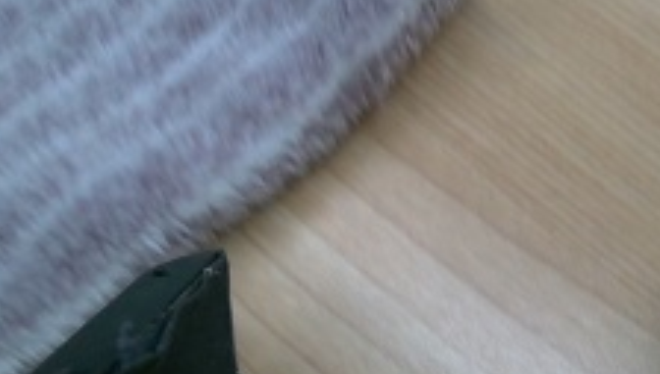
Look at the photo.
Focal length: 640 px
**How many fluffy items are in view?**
There is one fluffy item in view.

**How far away does the point seen at 69,83 sit from the point where this was shot (centimeters)?**
13.2 cm.

**What is the distance between the camera and pixel 322,60 (centimeters)?**
12.2 cm.

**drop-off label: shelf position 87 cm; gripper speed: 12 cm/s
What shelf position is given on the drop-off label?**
The shelf position given is 87 cm.

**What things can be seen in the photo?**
fluffy rug-like item, wood-look surface, dark gripper part

**What's the camera's distance to pixel 181,169 (centimeters)?**
12.1 cm.

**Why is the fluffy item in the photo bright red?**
It isn't bright red; it is a pale greyish-purple.

**Is pixel 469,269 nearer to the point the photo was taken from than pixel 54,66?**
Yes.

